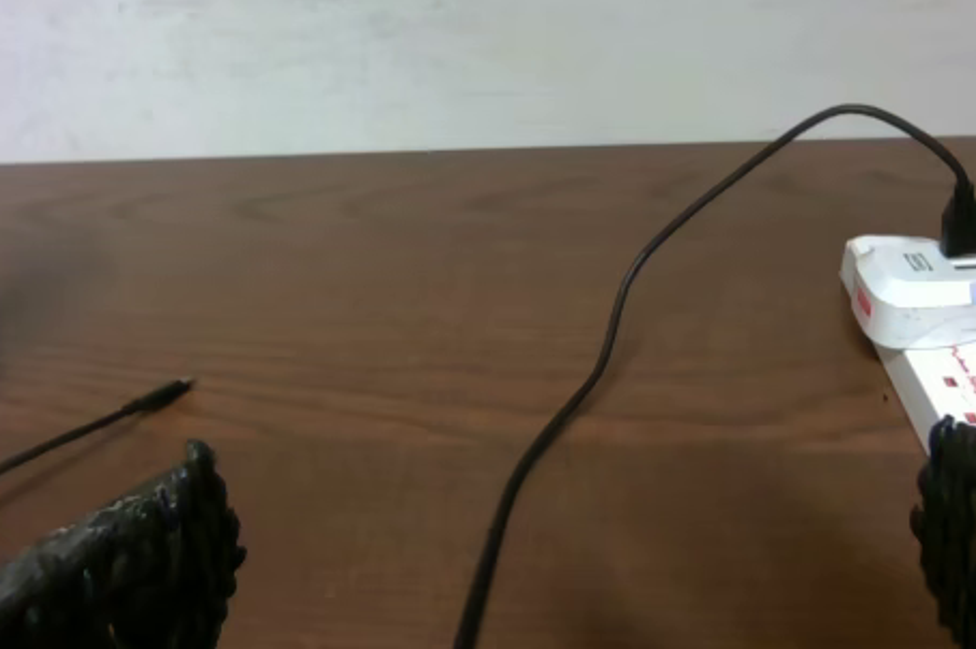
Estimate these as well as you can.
[request] How far from the camera would you say the white adapter seen at 936,304 is, in cm?
[reply] 31.0 cm
[request] L/R offset to the white adapter seen at 936,304 from the tips, in cm?
[reply] right: 16.7 cm
